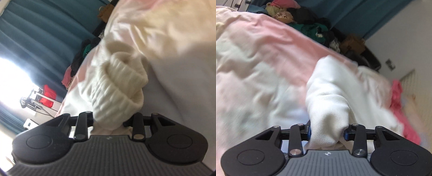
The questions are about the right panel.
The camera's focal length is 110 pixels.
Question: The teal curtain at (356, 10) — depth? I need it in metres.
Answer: 1.140 m

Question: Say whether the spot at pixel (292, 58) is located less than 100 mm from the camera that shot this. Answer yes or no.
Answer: No

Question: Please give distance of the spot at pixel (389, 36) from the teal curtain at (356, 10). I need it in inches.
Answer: 25.4 in

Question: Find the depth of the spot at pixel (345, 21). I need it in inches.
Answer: 49.6 in

